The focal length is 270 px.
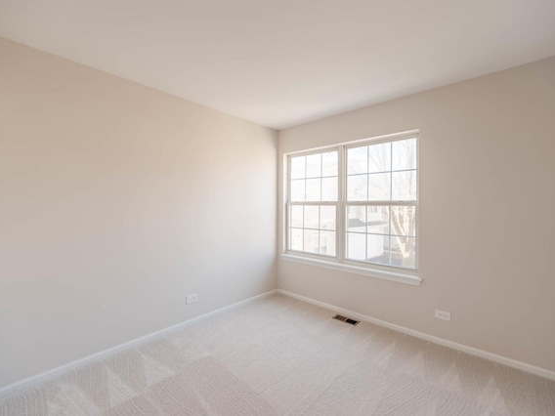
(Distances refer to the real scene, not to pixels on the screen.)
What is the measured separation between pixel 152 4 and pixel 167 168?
1576 millimetres

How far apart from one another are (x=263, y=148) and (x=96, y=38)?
7.69 ft

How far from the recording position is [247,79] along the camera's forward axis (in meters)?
2.58

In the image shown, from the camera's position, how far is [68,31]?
192cm

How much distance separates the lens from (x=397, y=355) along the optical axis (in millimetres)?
2520

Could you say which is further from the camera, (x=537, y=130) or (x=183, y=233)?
(x=183, y=233)

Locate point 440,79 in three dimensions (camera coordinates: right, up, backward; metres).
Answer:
(1.55, 1.22, -2.55)

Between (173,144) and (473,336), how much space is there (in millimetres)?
3579

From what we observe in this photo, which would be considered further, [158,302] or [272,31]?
[158,302]

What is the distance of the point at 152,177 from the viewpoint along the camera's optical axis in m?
2.81

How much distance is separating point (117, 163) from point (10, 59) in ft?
3.28

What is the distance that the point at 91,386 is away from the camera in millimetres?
2094

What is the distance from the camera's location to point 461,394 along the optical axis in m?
2.01

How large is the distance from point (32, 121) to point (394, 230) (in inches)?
140

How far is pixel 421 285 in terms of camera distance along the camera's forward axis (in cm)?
285

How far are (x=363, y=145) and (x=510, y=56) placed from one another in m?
1.52

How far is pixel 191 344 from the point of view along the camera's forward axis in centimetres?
272

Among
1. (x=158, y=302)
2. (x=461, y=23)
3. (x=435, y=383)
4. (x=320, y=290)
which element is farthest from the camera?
(x=320, y=290)

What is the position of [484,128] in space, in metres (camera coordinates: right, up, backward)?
(1.90, 0.73, -2.47)

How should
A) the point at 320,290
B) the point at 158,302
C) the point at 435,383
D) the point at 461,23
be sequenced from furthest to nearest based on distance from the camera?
the point at 320,290, the point at 158,302, the point at 435,383, the point at 461,23

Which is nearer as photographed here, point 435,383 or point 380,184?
point 435,383

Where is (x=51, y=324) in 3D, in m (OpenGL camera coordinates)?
(-1.85, -0.96, -2.20)

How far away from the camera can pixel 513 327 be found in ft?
7.68
